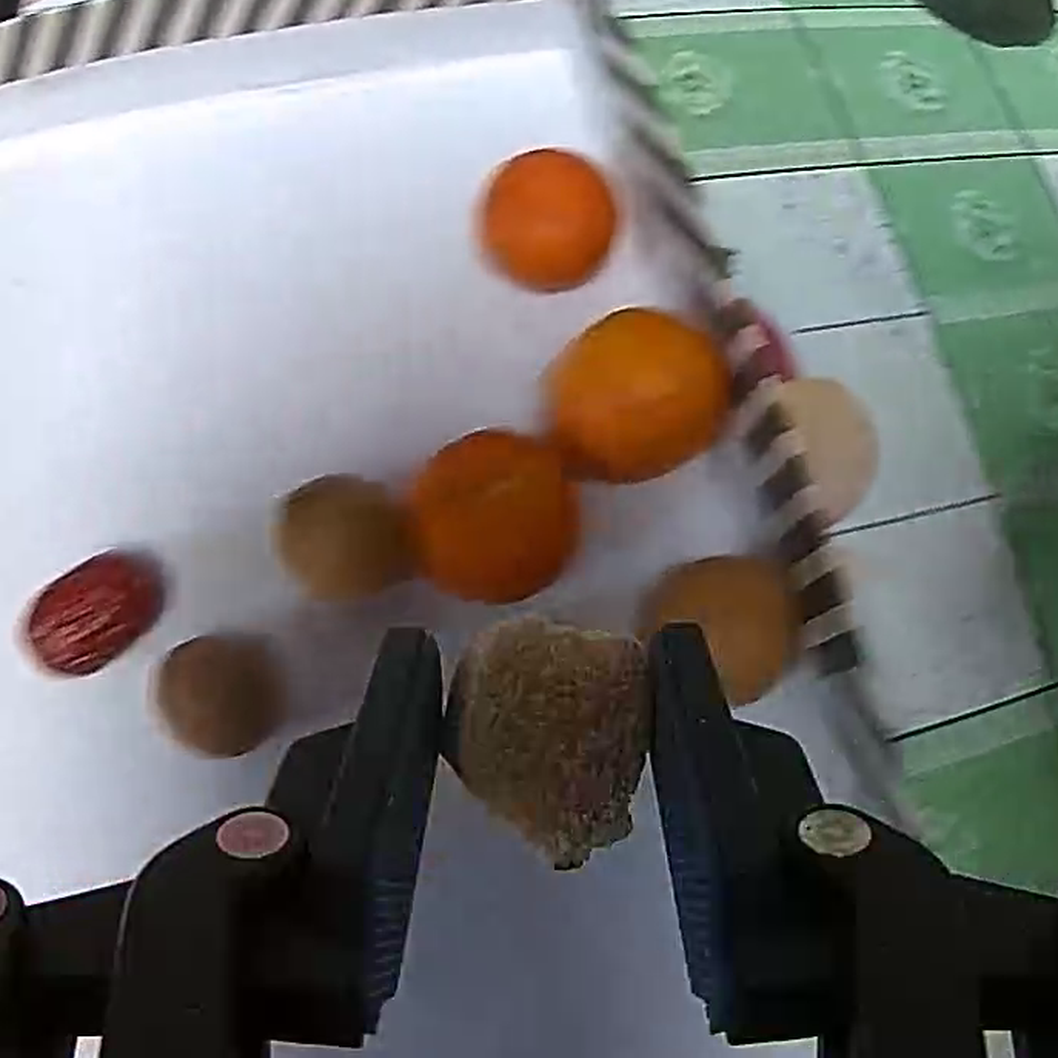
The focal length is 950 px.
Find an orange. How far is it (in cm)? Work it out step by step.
Location: (641, 393)
Edges: (560, 443), (717, 345)
Apparent size = √((717 − 560)² + (443 − 345)²) = 185 px
Physical size ≈ 3.5 cm
Distance from the camera = focal length × physical size / apparent size = 950 × 3.5 / 185 = 18.0 cm
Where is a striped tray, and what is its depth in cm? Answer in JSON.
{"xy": [187, 23], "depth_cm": 20.6}
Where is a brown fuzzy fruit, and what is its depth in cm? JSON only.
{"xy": [552, 735], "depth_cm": 10.4}
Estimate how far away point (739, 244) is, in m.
0.23
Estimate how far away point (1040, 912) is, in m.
0.07
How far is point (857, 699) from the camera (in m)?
0.15
